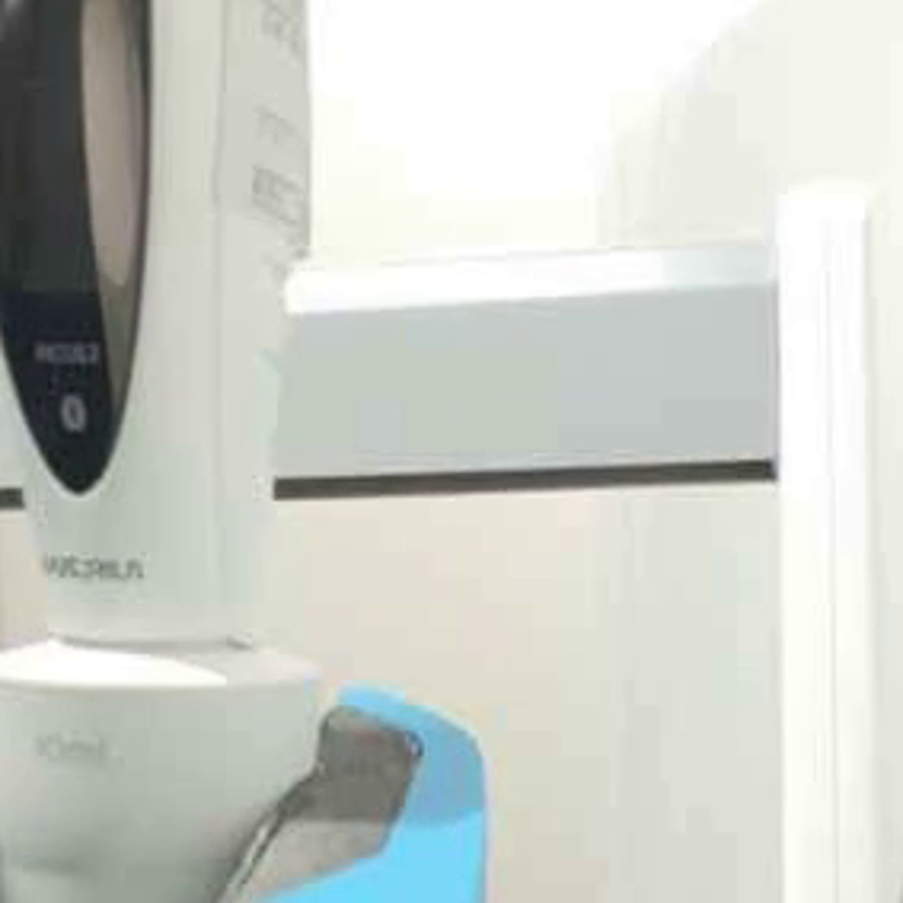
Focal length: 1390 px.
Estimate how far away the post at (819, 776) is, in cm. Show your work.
Actual size ≈ 1.8 cm
Edges: (783, 777), (878, 776)
Size in the image = √((878 − 783)² + (777 − 776)²) = 95 px
Depth = focal length × actual size / size in the image = 1390 × 1.8 / 95 = 26.3 cm
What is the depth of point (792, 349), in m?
0.286
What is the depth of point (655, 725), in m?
0.518
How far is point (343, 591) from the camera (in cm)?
118.1
